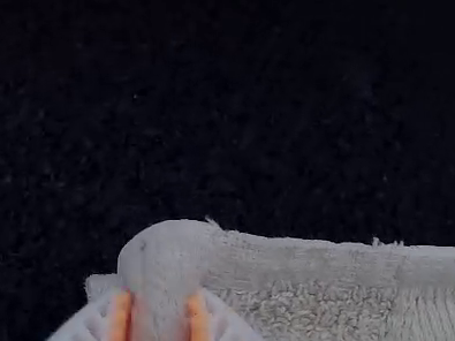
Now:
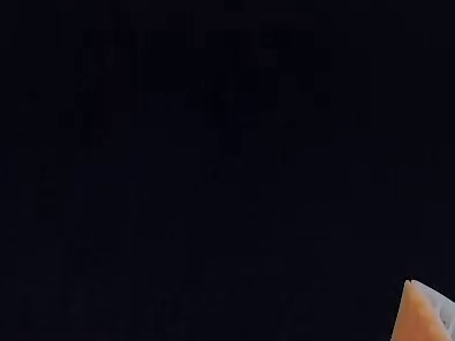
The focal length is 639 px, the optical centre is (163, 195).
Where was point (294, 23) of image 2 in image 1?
out of view
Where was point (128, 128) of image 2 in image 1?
out of view
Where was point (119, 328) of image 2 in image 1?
out of view
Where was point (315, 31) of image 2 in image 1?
out of view
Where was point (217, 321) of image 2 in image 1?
out of view
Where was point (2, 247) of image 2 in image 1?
out of view
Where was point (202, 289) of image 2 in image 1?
out of view
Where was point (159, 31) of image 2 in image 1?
out of view
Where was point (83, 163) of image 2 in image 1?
out of view
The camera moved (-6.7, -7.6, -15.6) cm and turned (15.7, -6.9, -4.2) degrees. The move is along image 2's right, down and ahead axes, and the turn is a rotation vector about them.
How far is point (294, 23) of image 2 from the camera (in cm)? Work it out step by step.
In image 1: out of view, so can't triangulate
Estimated depth ≈ 50.6 cm
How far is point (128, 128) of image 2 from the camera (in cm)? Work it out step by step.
In image 1: out of view, so can't triangulate
Estimated depth ≈ 41.4 cm
